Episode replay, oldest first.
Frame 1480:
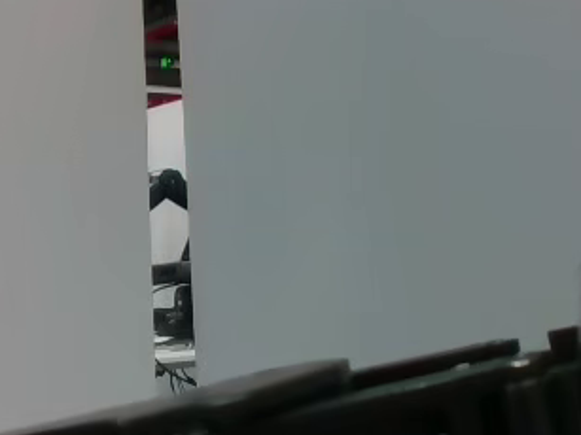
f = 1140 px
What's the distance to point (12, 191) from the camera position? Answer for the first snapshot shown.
About 766 millimeters
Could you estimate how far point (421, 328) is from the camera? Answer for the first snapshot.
About 624 millimeters
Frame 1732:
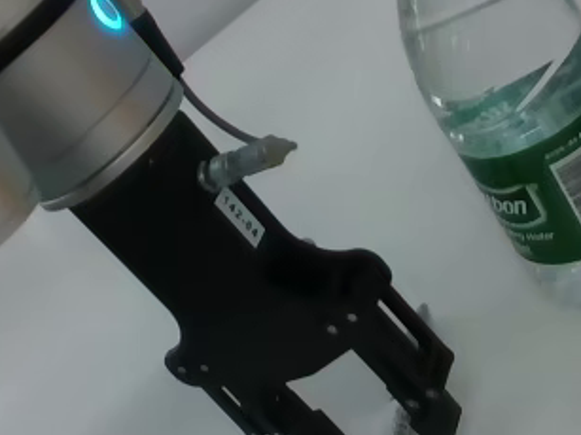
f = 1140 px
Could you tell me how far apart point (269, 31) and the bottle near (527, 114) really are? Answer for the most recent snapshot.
About 471 millimeters
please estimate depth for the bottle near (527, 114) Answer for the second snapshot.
About 378 millimeters
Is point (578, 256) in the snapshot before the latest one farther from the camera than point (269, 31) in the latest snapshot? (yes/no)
No
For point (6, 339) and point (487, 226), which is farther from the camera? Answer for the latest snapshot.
Point (6, 339)
